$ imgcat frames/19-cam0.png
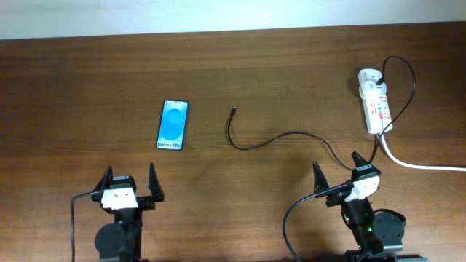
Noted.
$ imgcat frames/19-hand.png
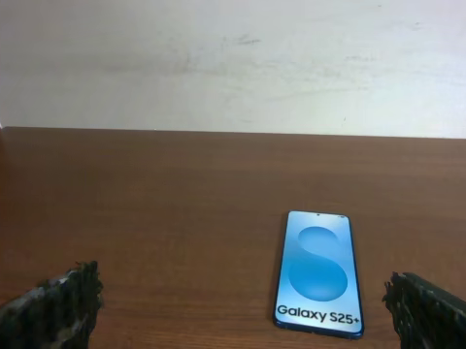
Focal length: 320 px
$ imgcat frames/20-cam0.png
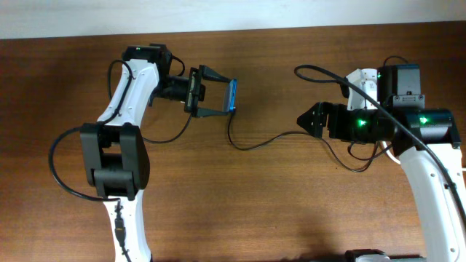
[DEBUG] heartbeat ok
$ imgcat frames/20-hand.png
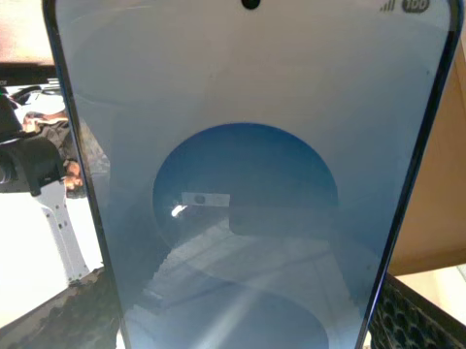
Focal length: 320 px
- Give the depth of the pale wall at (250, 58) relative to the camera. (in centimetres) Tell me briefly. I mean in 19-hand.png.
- 56.1 centimeters.
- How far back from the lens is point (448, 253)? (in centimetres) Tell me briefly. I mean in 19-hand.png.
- Around 32.6 centimeters.
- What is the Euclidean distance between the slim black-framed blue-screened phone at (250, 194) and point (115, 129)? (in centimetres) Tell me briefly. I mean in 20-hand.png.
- Somewhere around 3.3 centimeters.
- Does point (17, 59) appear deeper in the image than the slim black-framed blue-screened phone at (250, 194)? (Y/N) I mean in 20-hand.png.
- Y
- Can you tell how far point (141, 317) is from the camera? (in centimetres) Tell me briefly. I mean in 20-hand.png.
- Point (141, 317) sits about 9.3 centimeters away.
